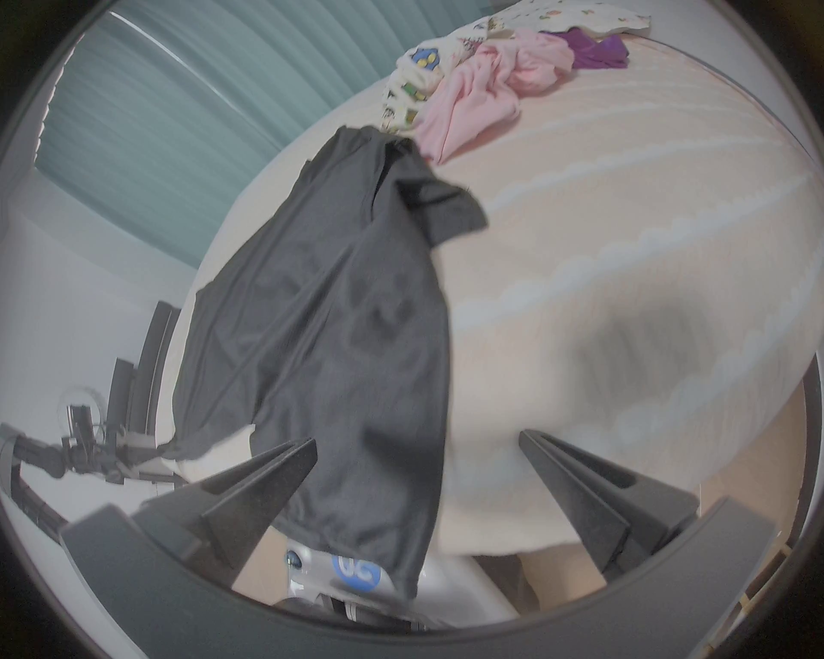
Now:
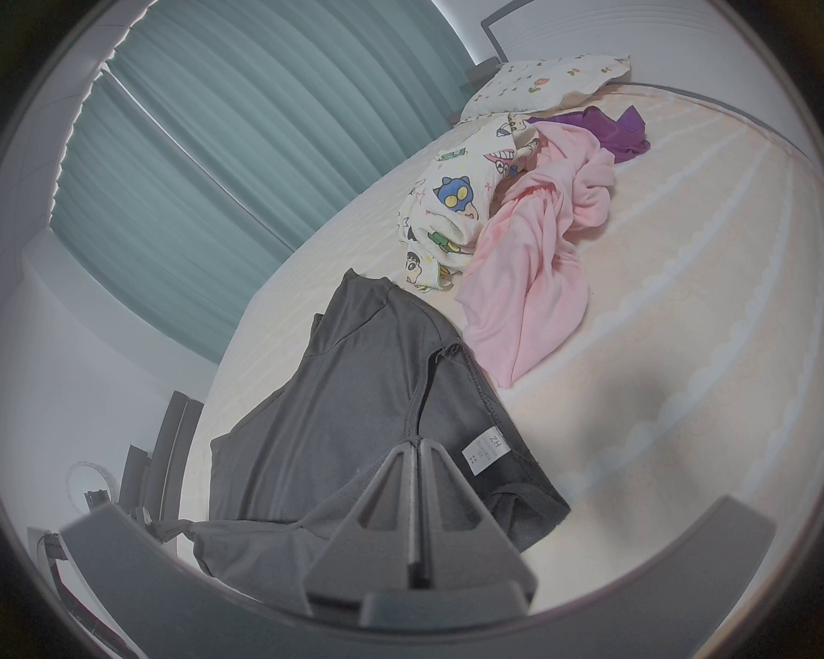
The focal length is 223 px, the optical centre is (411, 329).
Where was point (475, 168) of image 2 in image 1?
[446, 44]
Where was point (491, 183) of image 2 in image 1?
[456, 54]
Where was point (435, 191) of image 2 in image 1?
[410, 56]
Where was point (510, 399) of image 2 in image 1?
[441, 171]
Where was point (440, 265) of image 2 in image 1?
[409, 110]
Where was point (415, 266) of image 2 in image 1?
[390, 115]
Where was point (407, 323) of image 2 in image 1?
[375, 148]
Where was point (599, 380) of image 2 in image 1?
[513, 153]
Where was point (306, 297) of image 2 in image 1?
[295, 171]
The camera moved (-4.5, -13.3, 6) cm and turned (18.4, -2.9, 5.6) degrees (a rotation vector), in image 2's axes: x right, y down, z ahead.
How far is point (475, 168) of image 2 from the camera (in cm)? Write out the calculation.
Same point in image 1: (446, 44)
Lens distortion: too large to triangulate
Depth ≈ 19.7 cm
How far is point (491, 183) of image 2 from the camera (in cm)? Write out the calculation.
Same point in image 1: (456, 54)
Lens distortion: too large to triangulate
Depth ≈ 19.7 cm
